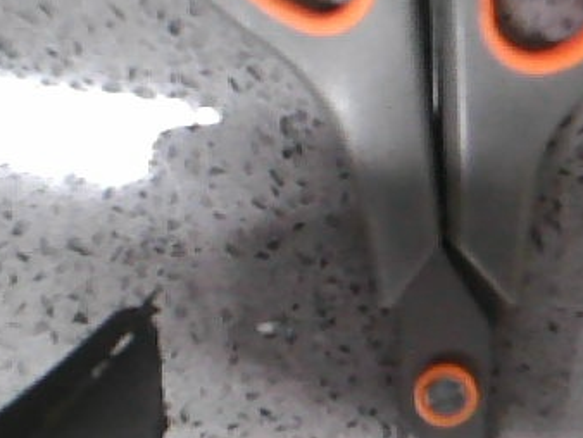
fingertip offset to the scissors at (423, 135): right by 0.2 inches, then up by 1.0 inches, then forward by 1.0 inches
